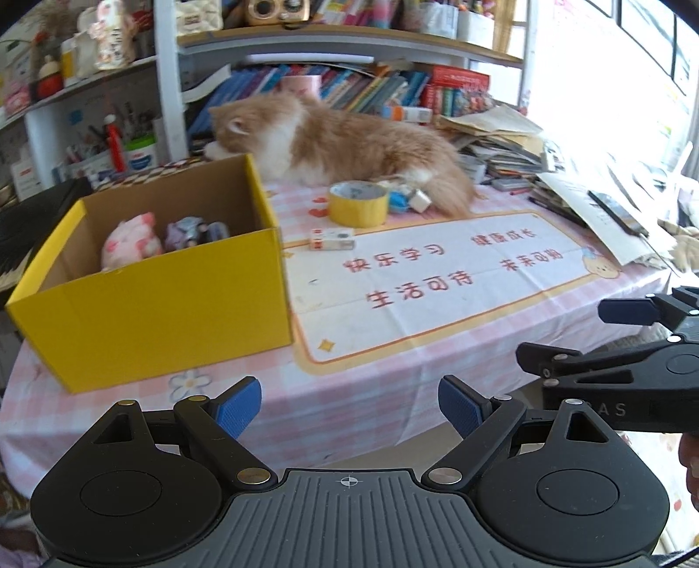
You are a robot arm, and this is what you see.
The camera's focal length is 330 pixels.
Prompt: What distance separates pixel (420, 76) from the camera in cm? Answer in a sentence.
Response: The depth is 71.6 cm.

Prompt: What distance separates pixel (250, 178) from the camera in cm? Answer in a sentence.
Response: The depth is 32.5 cm.

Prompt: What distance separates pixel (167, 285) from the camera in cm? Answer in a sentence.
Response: The depth is 19.6 cm.

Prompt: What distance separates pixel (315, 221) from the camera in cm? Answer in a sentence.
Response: The depth is 45.5 cm.

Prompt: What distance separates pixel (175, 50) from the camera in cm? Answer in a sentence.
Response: The depth is 43.6 cm.

